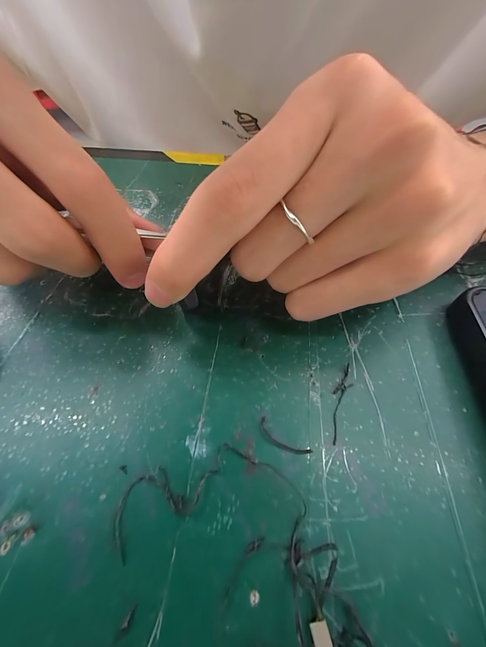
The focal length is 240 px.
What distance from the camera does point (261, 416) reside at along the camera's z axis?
88mm

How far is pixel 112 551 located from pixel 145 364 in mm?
58

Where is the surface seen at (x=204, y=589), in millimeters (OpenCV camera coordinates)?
(-10, 72, 63)

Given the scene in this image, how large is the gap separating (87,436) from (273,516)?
69mm

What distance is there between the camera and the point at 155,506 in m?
0.073

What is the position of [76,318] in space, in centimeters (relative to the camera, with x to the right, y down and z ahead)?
(-7.9, -0.2, 11.2)

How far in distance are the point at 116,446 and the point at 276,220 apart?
9.3 cm

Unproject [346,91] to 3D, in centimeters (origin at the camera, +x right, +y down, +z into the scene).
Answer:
(2.7, -6.0, 6.1)

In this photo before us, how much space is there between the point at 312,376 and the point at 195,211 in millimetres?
74

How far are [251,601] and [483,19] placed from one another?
290 mm

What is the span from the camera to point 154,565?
0.066 metres

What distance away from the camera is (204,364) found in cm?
10.0

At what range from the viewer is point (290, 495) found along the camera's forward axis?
0.074m

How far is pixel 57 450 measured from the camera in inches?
3.21

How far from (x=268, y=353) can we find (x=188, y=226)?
60mm

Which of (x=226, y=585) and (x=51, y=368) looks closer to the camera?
(x=226, y=585)

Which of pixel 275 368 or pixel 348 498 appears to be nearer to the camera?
pixel 348 498

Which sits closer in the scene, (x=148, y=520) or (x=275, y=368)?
(x=148, y=520)

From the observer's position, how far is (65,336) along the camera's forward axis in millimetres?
107

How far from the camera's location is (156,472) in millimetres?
78

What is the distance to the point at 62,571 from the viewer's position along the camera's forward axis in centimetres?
6.5
